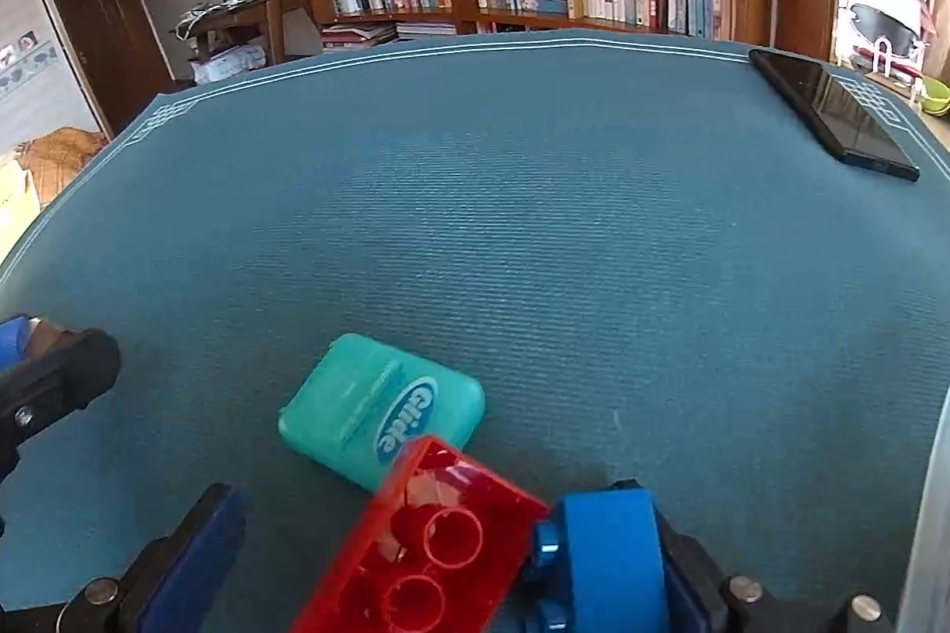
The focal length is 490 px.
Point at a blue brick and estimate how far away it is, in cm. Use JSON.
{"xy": [604, 576], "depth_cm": 7.8}
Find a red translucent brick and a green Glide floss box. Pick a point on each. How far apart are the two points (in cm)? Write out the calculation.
Red translucent brick: at (406, 592), depth ≈ 8.8 cm
Green Glide floss box: at (382, 409), depth ≈ 12.7 cm
Gap across the image ≈ 3.3 cm
Depth gap = 12.7 - 8.8 = 3.9 cm
Straight-line distance = √(gap across the image² + depth gap²) = √(3.3² + 3.9²) = 5.1 cm
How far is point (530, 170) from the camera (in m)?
0.207
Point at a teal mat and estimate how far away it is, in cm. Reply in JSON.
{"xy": [509, 211], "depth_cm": 19.0}
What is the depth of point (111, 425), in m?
0.164
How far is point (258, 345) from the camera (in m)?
0.172
